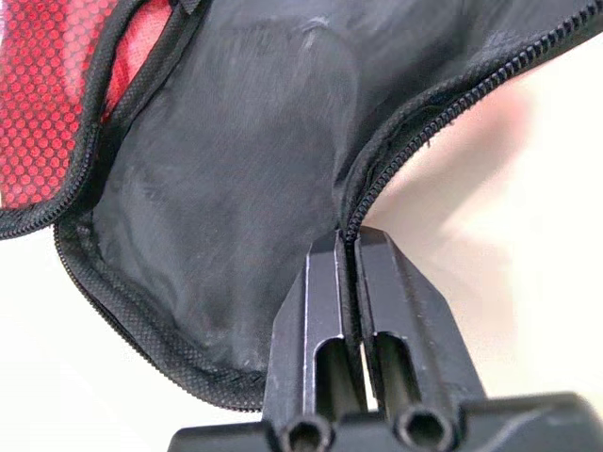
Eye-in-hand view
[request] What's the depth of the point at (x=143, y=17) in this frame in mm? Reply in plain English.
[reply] 136 millimetres from the camera.
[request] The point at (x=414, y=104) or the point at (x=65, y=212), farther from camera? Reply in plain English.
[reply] It's the point at (x=65, y=212).
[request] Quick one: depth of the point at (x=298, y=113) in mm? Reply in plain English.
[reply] Approximately 113 millimetres.
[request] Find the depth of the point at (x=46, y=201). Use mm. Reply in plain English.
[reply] Its depth is about 135 millimetres.
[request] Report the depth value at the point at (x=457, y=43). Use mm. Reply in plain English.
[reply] Depth: 92 millimetres.
